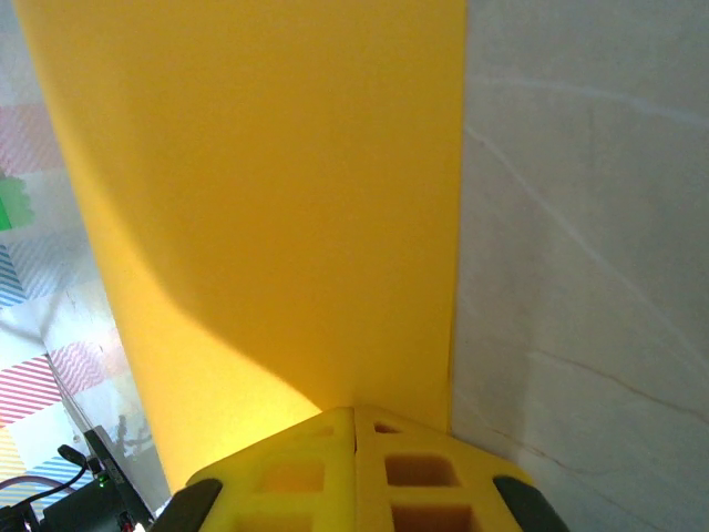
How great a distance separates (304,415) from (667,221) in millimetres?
85

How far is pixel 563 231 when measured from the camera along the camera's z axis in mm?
51

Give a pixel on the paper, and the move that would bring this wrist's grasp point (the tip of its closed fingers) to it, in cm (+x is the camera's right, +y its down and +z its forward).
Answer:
(266, 188), offset (-1.8, -5.1, -0.6)

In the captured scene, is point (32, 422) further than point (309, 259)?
Yes

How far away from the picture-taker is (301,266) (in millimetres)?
87

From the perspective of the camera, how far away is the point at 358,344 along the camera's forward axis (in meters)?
0.08

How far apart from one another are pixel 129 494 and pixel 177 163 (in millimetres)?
431

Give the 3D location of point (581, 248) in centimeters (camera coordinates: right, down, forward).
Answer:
(2.7, -0.2, 5.0)

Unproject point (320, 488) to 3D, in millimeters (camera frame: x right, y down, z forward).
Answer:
(-5, 35, 69)

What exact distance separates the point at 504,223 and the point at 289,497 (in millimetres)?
47

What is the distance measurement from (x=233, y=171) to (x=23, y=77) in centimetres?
18.4

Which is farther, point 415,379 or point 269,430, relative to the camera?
point 269,430

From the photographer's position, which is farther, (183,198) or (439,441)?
(183,198)

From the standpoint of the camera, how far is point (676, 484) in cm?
5.0

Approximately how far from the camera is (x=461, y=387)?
70 mm

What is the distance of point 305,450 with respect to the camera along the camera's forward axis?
7.2 centimetres

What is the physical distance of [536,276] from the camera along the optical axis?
0.179 feet

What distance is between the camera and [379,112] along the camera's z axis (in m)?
0.06
